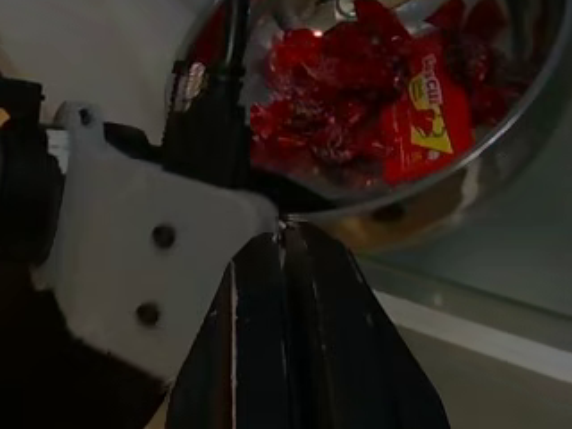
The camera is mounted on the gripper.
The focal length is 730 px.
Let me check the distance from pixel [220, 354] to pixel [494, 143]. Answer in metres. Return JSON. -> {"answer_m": 0.175}
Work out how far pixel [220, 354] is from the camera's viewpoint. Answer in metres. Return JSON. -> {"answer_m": 0.080}
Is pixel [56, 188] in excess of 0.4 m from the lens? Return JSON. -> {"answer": false}
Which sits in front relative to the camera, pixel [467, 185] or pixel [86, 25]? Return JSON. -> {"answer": "pixel [467, 185]"}
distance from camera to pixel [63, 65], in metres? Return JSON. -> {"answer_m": 0.308}
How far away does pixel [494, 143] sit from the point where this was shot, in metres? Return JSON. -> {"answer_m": 0.235}
